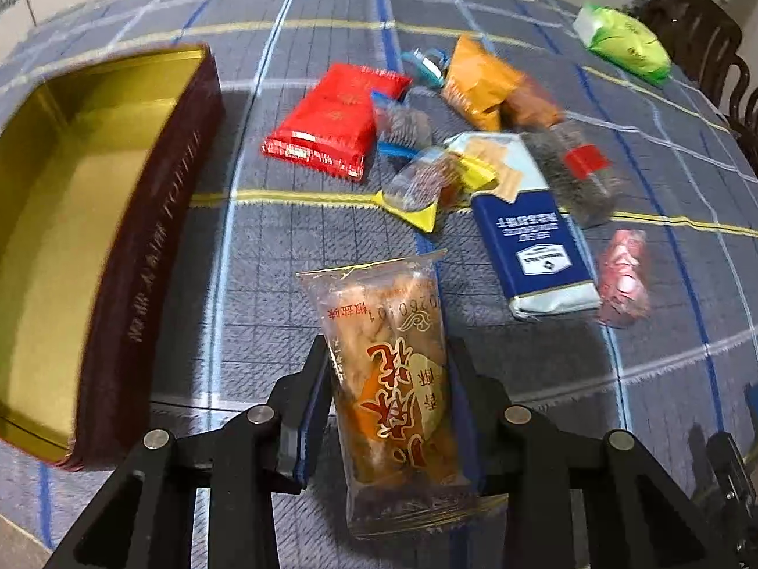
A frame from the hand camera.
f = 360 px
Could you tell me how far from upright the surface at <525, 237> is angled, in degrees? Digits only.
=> 88
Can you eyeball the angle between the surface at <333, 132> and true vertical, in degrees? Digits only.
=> 88
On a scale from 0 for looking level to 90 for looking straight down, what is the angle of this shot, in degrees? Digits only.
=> 65
